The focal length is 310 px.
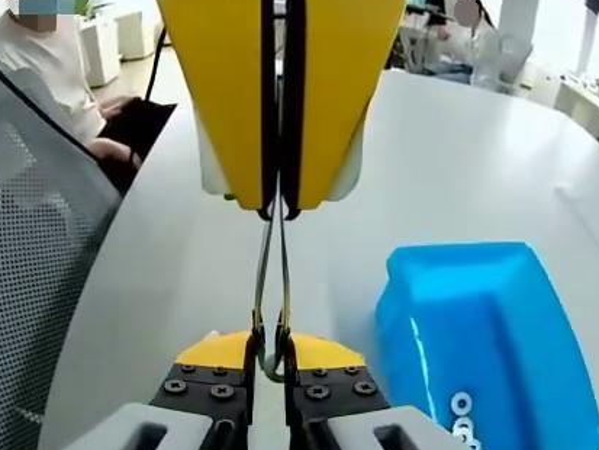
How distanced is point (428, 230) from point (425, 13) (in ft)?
5.986

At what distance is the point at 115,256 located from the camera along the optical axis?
0.681 ft

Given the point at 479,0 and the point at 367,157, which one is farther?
the point at 479,0

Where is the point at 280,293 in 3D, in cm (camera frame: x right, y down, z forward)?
(-1.2, 4.7, 20.4)

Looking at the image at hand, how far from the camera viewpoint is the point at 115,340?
0.526 ft

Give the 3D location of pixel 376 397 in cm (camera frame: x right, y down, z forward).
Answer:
(2.1, 4.6, 7.1)

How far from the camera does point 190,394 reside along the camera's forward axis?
2.76 inches

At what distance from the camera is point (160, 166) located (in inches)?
11.73

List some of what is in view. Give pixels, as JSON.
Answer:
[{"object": "tweezers", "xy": [273, 279]}, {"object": "container", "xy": [422, 328]}]

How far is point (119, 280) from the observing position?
0.193 m

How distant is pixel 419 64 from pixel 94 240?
2.356 metres

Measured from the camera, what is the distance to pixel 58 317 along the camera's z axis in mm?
173

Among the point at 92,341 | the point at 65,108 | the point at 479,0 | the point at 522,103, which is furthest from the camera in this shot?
the point at 479,0

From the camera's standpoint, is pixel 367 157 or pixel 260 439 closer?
pixel 260 439

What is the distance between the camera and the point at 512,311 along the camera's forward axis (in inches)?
7.19

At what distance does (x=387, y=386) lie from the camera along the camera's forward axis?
0.525 feet

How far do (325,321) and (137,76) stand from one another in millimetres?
3379

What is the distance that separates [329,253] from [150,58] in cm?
401.5
